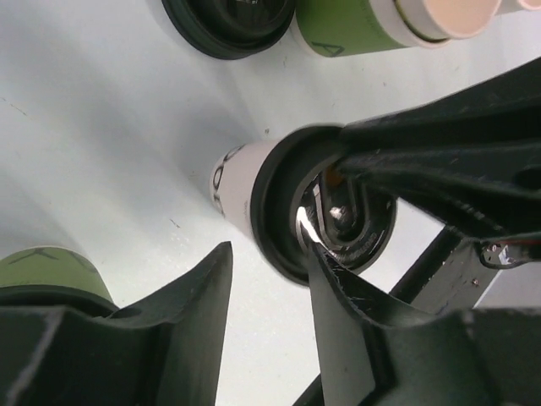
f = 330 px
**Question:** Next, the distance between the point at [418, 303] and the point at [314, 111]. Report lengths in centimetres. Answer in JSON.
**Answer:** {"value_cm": 28.7}

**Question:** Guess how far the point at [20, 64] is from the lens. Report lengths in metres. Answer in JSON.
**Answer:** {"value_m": 0.187}

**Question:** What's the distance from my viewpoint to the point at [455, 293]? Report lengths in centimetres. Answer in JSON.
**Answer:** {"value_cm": 45.9}

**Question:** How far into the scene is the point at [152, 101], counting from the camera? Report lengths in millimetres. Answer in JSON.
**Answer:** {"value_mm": 226}

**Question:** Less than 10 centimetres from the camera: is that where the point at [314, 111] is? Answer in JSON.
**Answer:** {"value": false}

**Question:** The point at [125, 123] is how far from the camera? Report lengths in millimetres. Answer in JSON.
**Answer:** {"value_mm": 219}

